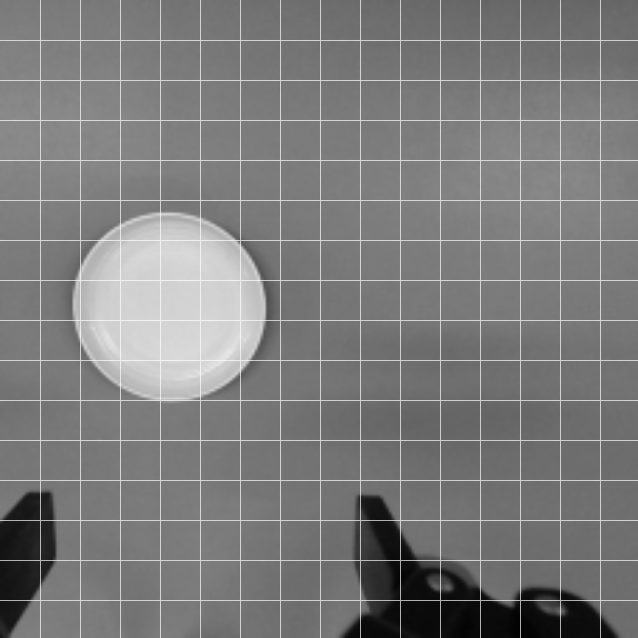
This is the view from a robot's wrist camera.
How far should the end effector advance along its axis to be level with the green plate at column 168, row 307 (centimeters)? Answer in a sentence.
The forward distance from the fingertips along the gripper's pointing direction to the green plate at column 168, row 307 is 40 cm.
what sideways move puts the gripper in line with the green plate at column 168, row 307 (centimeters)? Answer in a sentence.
Measured sideways from the fingers, the position of the green plate at column 168, row 307 is 7 cm to the left.
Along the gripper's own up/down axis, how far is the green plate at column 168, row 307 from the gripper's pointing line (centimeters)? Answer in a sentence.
The up/down offset of the green plate at column 168, row 307 from the tool axis, in the gripper's own frame, is 3 cm up.
